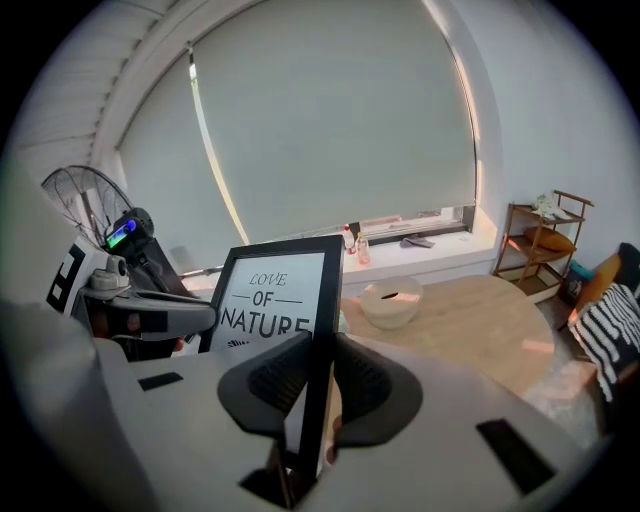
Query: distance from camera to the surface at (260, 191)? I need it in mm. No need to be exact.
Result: 1043
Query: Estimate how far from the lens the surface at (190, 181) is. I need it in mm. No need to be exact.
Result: 1048
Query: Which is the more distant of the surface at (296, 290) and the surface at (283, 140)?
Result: surface at (283, 140)
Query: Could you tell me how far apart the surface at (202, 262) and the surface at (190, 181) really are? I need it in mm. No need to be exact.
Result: 887
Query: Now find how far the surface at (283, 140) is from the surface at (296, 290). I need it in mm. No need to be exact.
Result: 1101
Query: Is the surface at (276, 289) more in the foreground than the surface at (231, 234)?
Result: Yes.
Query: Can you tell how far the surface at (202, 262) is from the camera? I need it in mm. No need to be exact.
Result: 1480
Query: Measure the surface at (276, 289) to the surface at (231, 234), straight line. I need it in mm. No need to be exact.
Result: 1385
